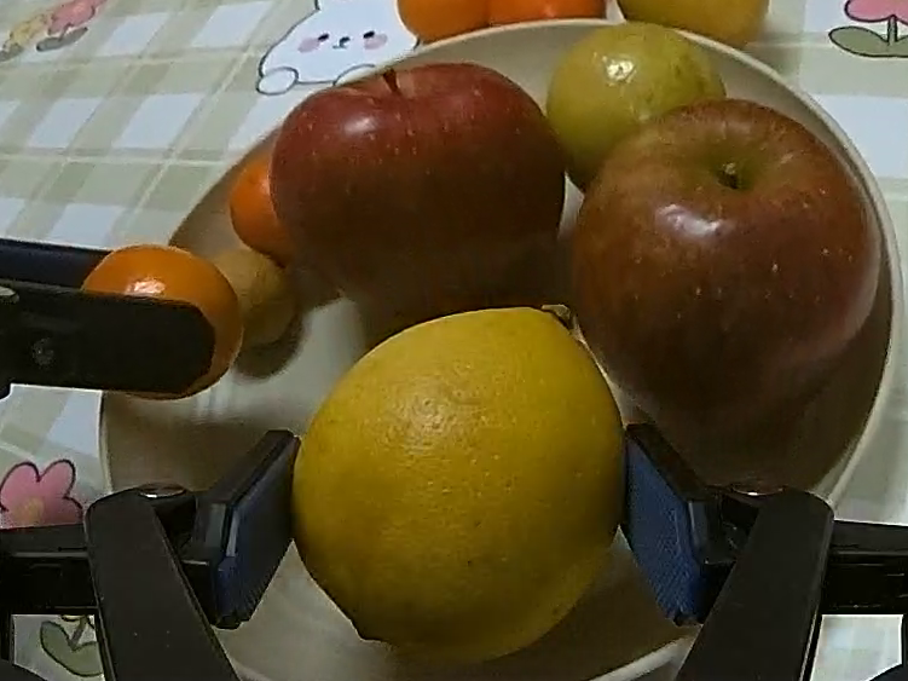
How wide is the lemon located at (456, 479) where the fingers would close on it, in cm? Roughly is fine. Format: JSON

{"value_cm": 5}

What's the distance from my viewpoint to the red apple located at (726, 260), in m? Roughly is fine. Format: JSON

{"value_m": 0.16}

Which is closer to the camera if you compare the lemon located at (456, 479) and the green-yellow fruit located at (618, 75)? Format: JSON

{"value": "lemon"}

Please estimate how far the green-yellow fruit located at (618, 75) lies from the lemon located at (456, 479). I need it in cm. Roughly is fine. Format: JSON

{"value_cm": 13}

